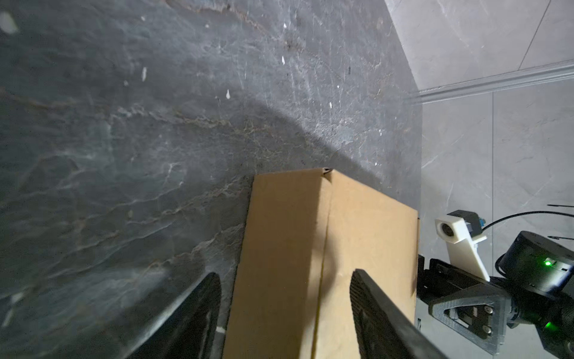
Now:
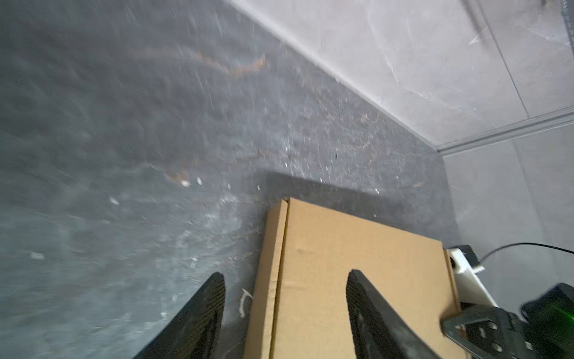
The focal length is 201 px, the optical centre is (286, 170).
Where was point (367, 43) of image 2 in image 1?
out of view
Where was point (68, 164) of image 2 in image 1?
out of view
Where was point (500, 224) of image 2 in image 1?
[457, 175]
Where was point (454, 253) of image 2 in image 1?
moved
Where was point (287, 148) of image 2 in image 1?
[286, 25]
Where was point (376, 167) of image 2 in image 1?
[382, 99]
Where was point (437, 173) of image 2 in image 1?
[418, 120]
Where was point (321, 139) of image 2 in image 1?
[335, 32]
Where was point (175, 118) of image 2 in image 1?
out of view
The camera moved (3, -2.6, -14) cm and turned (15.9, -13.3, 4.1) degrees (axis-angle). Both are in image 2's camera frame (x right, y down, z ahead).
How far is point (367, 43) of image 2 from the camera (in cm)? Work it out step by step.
Same point in image 1: out of view, so can't triangulate
Depth ≈ 39.9 cm
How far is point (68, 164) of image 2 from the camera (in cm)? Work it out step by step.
Same point in image 1: out of view, so can't triangulate
Depth ≈ 16.7 cm
